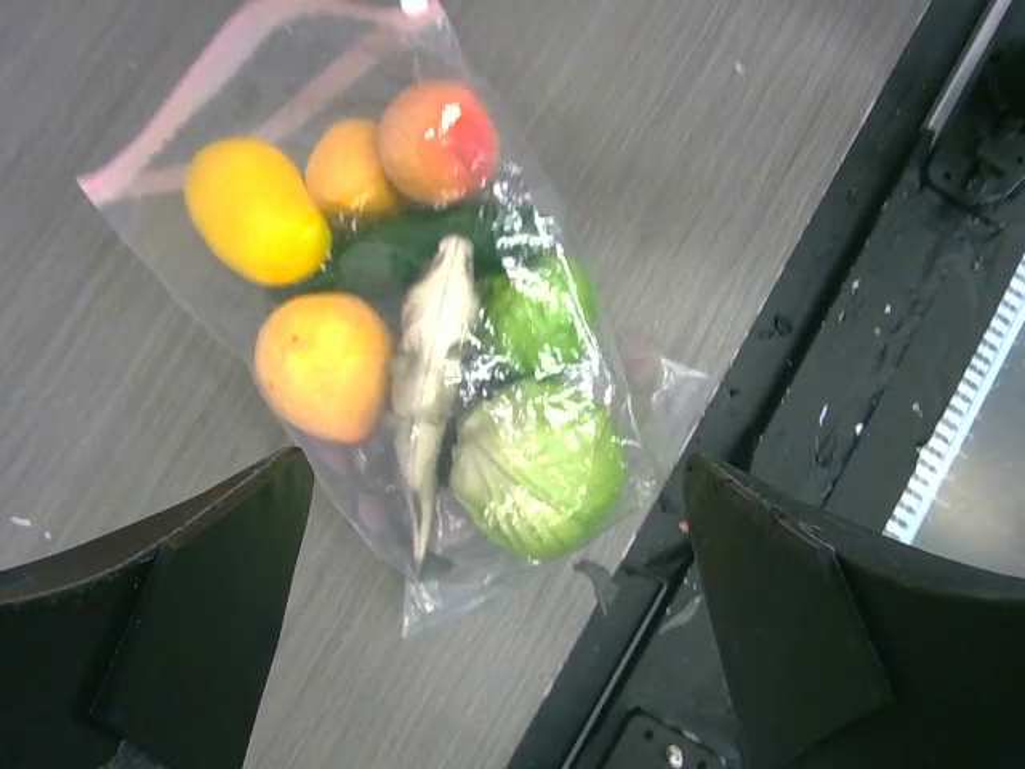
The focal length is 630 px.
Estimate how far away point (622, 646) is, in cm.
40.7
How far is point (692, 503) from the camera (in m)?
0.142
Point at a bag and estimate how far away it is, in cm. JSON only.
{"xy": [329, 193], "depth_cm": 34.0}
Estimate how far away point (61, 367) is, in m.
0.383
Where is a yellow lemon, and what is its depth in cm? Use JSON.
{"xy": [253, 212], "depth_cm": 31.9}
